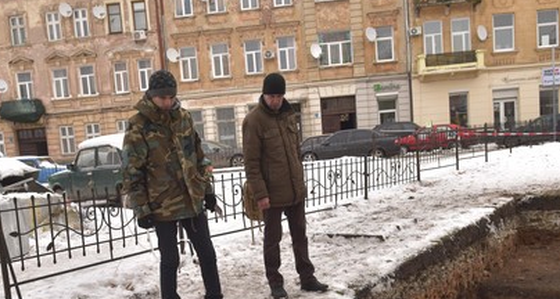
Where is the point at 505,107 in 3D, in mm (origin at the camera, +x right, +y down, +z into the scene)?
(10513, -1970, 23594)

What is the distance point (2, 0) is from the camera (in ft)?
87.5

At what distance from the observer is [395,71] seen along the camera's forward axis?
2413 centimetres

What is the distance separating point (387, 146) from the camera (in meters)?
17.7

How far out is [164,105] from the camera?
3.68 meters

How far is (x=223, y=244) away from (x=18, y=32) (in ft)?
83.8

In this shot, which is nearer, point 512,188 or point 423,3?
point 512,188

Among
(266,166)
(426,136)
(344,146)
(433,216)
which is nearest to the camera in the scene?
(266,166)

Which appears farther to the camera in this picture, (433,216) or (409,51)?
(409,51)

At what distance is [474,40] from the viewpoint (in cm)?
2348

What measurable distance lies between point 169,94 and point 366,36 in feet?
70.8

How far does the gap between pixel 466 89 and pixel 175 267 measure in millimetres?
22323

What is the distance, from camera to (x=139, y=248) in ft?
20.3

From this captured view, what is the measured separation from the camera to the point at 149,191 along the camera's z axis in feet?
12.0

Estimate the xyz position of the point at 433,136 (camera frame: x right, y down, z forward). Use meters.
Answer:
(3.92, -0.33, 12.93)

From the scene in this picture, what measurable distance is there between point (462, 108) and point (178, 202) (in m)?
22.4

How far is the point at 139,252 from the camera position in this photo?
5.55 metres

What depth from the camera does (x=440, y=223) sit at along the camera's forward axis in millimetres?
6341

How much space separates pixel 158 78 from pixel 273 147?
113cm

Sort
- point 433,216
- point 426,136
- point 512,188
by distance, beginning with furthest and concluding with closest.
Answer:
point 426,136
point 512,188
point 433,216

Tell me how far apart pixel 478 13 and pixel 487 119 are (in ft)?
16.2

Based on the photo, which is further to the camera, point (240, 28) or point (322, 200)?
point (240, 28)

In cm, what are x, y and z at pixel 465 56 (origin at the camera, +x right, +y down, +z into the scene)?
(842, -425, 2305)
